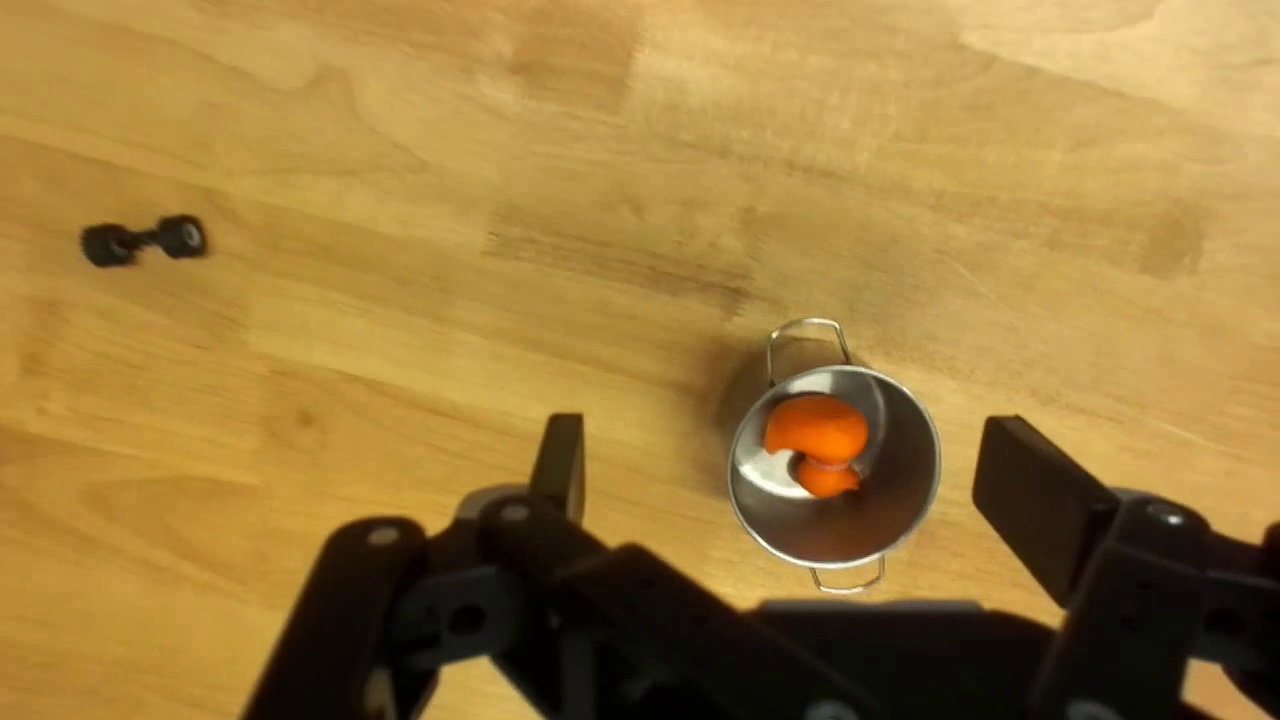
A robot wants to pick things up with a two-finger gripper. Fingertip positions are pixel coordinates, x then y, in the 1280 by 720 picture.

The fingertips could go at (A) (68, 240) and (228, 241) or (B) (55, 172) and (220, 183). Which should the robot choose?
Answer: A

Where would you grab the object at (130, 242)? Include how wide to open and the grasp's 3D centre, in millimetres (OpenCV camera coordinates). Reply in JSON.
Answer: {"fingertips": [[63, 242], [233, 241]], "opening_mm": 87, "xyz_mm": [-250, -62, 372]}

